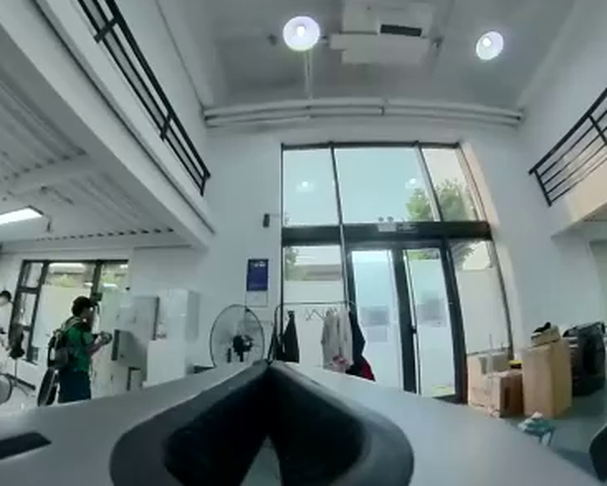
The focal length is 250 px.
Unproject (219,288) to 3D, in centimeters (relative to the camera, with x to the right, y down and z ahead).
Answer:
(-120.2, 65.8, 341.5)

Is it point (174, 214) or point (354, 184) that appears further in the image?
point (354, 184)

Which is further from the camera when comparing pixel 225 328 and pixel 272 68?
pixel 272 68

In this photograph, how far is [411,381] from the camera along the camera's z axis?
323.0 centimetres

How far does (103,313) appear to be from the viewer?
8.890 feet

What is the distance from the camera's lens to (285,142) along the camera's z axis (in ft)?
15.127

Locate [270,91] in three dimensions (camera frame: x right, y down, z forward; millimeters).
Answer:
(-632, -3170, 4727)

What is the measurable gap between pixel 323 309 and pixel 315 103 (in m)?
3.447

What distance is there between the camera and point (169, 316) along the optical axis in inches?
113.79

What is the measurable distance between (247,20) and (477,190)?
16.784 feet

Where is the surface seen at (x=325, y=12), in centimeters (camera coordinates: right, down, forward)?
(46.4, -382.2, 330.2)

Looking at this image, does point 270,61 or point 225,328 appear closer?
point 225,328

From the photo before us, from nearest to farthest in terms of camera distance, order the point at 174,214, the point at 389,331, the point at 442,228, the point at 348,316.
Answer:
the point at 174,214, the point at 348,316, the point at 389,331, the point at 442,228

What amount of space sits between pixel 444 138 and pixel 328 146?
7.830 feet

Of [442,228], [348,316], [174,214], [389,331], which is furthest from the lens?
[442,228]

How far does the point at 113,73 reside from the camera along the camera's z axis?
1356mm

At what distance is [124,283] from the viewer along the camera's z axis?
11.653 feet

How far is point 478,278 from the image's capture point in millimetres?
3772

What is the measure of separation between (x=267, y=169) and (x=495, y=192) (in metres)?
4.095

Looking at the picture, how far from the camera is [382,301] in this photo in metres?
3.662

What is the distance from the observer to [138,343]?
2621mm

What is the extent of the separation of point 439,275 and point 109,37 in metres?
5.212

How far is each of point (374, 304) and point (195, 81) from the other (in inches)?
181.77
